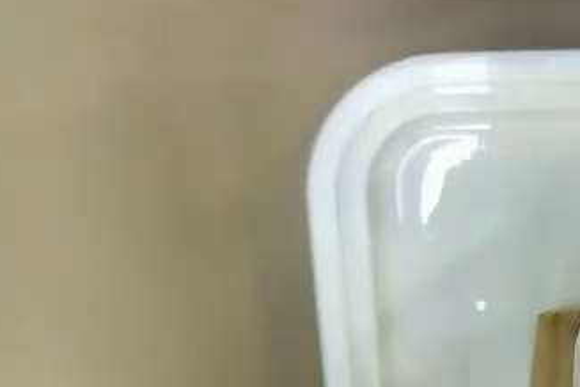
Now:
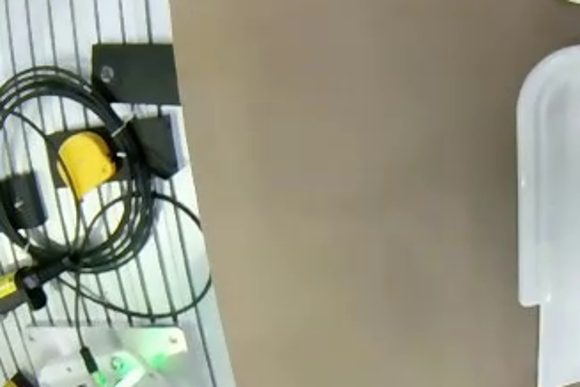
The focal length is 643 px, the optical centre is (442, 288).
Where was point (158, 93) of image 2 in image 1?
out of view
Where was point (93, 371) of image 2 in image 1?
out of view
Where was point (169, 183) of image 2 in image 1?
out of view
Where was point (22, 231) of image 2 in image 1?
out of view
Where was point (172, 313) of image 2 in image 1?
out of view
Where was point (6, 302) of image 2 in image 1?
out of view
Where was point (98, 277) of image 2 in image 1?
out of view
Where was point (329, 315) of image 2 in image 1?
out of view
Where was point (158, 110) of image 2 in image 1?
out of view
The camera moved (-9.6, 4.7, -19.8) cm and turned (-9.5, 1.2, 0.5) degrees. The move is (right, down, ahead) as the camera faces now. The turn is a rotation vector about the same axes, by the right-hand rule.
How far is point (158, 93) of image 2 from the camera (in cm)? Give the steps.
Same point in image 1: out of view, so can't triangulate
Depth by eye ≈ 55.0 cm
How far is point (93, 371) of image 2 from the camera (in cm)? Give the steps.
Same point in image 1: out of view, so can't triangulate
Depth by eye ≈ 63.7 cm
